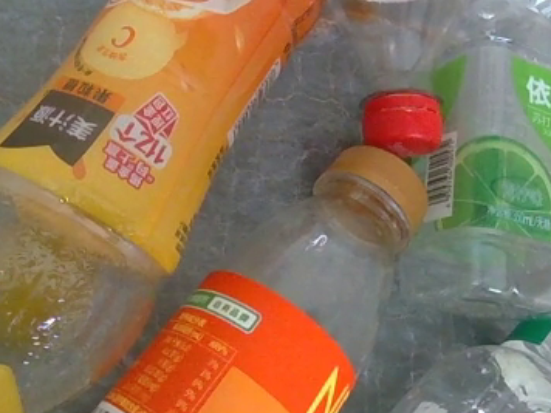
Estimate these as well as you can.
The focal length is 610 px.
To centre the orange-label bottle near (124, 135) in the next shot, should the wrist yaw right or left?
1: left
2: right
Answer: 1: left
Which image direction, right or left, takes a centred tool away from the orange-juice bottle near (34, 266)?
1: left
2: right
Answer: 2: right
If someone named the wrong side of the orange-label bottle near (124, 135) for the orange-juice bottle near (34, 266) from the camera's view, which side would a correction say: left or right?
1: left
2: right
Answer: 1: left
